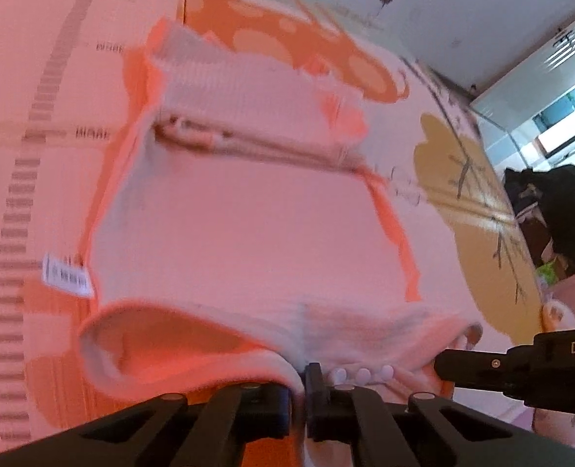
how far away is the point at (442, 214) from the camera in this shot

43.0 cm

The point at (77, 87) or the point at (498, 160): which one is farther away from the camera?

The point at (498, 160)

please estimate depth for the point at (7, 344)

15.2 cm

